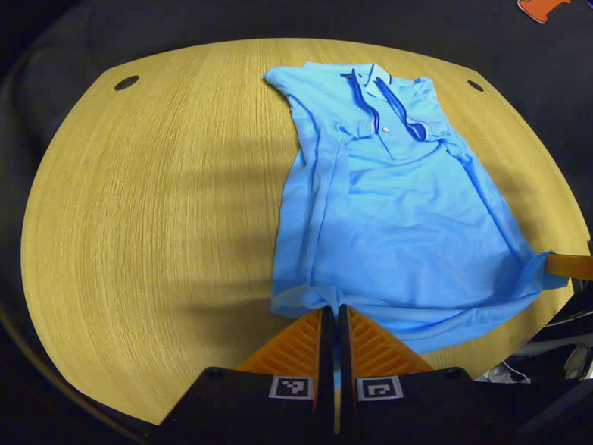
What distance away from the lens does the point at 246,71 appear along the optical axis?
0.360 meters

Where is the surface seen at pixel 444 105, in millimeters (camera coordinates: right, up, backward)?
(282, 261, -358)

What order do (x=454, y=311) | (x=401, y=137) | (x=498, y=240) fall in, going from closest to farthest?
1. (x=454, y=311)
2. (x=498, y=240)
3. (x=401, y=137)

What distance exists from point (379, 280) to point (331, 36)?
1.985ft

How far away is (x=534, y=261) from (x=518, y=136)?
0.405 m

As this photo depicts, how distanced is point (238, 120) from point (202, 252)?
0.670ft

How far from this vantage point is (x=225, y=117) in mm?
304

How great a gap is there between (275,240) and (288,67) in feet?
1.086

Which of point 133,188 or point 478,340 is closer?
point 478,340

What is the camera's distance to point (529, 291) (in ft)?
0.597

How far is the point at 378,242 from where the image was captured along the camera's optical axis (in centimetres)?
23.5

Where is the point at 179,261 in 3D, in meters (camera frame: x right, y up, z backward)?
(-0.118, -0.044, -0.221)

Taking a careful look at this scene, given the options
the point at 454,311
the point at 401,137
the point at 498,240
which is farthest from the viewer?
the point at 401,137

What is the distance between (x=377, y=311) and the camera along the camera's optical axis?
0.604ft

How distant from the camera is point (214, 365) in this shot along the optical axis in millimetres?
182

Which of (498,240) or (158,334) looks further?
(498,240)

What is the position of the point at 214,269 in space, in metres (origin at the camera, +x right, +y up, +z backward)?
(-0.080, -0.051, -0.221)

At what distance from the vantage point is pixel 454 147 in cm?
29.5

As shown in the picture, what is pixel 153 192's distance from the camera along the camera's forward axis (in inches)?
9.82

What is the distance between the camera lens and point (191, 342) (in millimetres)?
189

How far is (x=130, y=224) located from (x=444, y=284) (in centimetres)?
35.7

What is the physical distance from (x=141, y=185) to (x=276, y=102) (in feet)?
0.760
